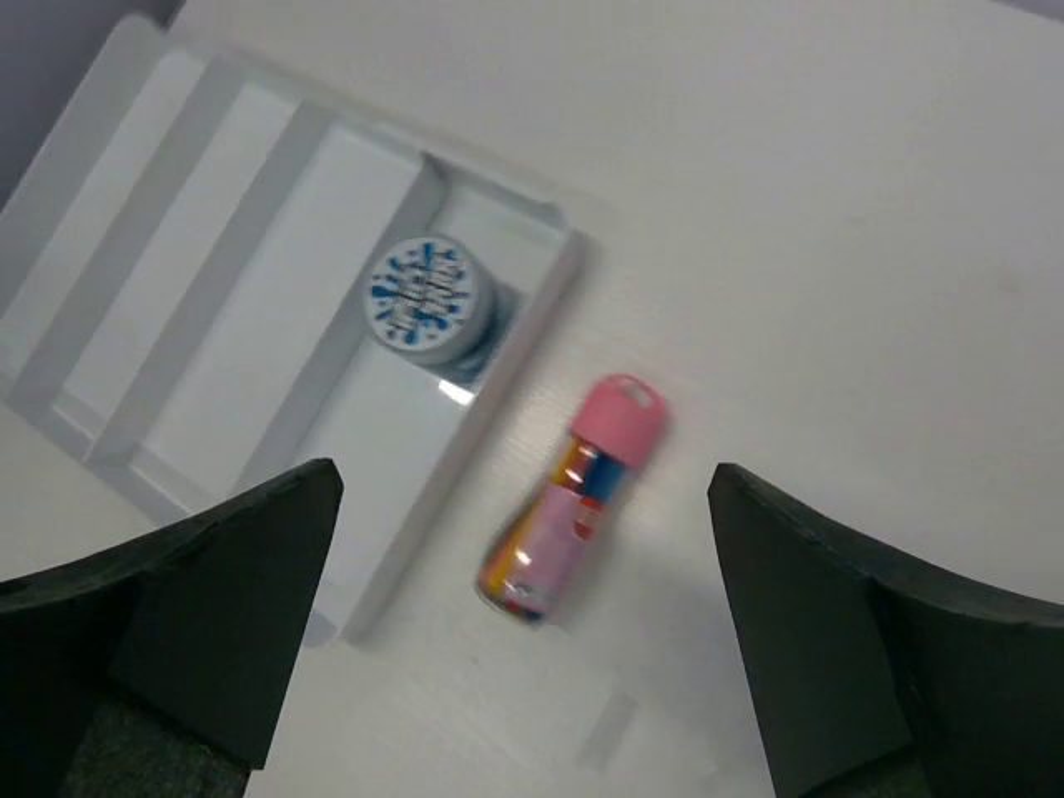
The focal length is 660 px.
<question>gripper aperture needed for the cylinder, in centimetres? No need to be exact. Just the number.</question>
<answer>4</answer>
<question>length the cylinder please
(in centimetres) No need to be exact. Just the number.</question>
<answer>13</answer>
